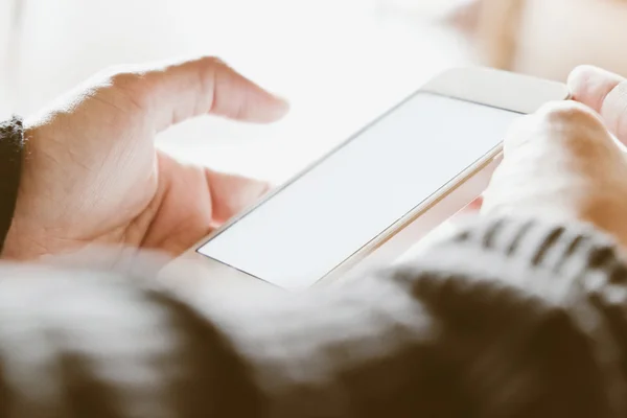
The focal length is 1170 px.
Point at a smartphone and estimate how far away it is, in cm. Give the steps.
Pixel: (376, 186)
Endpoints: (166, 268), (558, 83)
Span in pixels = √((558 − 166)² + (268 − 83)²) = 433 px
Physical span ≈ 12.5 cm
Distance from the camera = focal length × physical span / span in pixels = 1170 × 12.5 / 433 = 33.8 cm
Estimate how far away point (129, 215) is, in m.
0.350
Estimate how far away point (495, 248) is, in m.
0.228
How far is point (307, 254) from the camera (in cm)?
32.5
